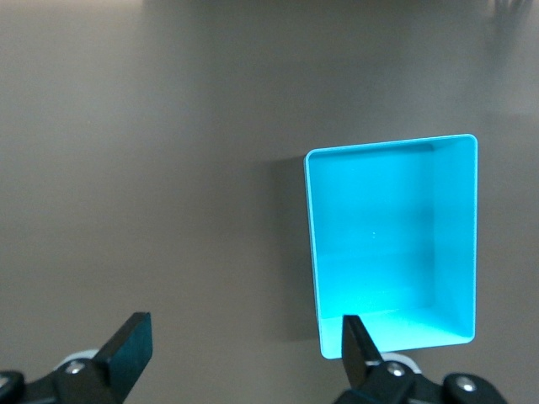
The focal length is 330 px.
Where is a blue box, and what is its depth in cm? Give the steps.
Position in the image: (392, 245)
Edges: (389, 142), (406, 349)
Span in pixels = √((406 − 389)² + (349 − 142)²) = 208 px
True span ≈ 31.9 cm
Distance from the camera = focal length × true span ÷ span in pixels = 330 × 31.9 ÷ 208 = 50.6 cm
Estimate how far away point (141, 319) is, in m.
0.140
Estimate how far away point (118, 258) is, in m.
0.546
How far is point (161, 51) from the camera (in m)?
0.497
